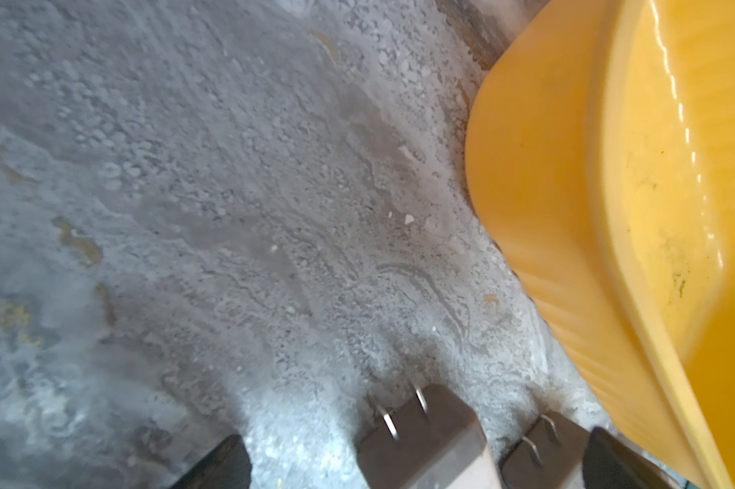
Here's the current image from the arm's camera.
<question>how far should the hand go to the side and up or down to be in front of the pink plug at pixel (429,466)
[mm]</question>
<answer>right by 4 mm and down by 15 mm</answer>
